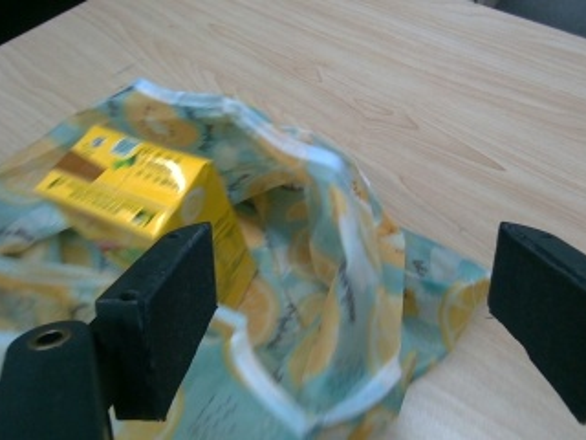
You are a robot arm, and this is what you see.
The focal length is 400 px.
What's the z-distance of the surface at <273, 98> from the camera? Answer in a sentence.

That's 346 mm.

Report the point-to-point distance between the surface at <495, 195> and the surface at <77, 242>. Tell me briefly.

279 mm

I want to know how far the surface at <495, 195> is from the camera. Answer in a sentence.

The depth is 266 mm.

What's the 3D distance the surface at <288, 48> to the surface at <273, 98>? Tell me briefly.

Somewhere around 71 mm.

Which one is more in the foreground, the surface at <288, 48> or the surface at <264, 253>? Answer in a sentence.

Pretty sure it's the surface at <264, 253>.

What depth would a depth sensor at the camera report for the surface at <277, 327>? Answer in a sentence.

I'd say 233 mm.

